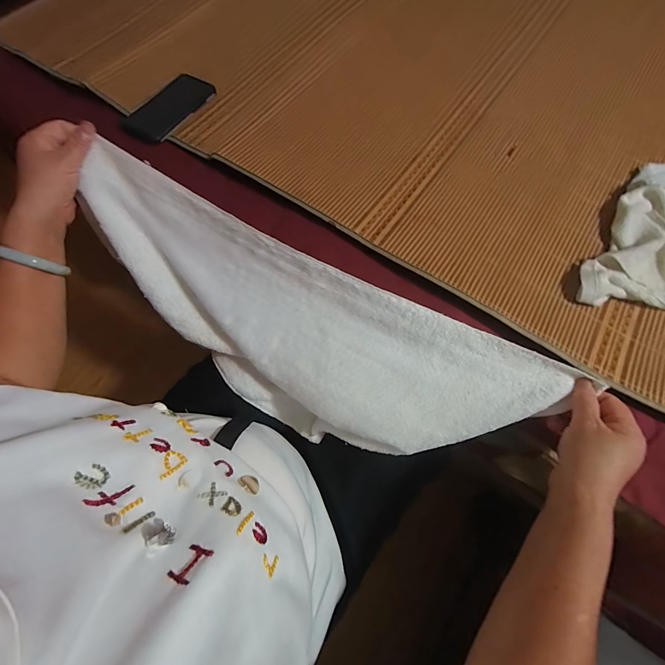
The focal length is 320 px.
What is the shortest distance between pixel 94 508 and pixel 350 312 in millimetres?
300

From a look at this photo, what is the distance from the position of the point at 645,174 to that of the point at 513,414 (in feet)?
1.631

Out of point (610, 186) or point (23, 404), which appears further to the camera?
point (610, 186)

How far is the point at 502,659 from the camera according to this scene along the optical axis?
0.843 feet

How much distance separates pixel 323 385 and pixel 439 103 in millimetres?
560

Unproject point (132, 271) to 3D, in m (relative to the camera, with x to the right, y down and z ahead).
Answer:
(-0.272, -0.083, 0.439)

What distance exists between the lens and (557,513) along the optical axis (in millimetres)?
294

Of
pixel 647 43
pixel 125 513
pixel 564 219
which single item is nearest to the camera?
pixel 125 513

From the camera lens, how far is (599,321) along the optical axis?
1.446 ft

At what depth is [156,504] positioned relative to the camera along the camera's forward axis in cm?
22.8

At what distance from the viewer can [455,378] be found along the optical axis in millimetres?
375

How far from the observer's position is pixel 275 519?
0.270 m

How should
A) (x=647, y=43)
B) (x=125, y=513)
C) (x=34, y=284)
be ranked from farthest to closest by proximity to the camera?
1. (x=647, y=43)
2. (x=34, y=284)
3. (x=125, y=513)

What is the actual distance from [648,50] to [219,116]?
0.852 meters

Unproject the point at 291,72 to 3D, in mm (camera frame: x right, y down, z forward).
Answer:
(-76, -488, 604)

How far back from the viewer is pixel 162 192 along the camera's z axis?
408 mm

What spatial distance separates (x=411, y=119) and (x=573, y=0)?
0.521 m

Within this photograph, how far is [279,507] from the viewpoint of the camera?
286mm

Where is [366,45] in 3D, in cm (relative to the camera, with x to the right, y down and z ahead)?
(6.8, -57.2, 64.1)

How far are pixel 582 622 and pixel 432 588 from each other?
0.533 meters

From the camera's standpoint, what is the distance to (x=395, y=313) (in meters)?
0.386

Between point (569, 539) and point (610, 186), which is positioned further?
point (610, 186)

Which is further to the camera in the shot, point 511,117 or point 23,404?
point 511,117
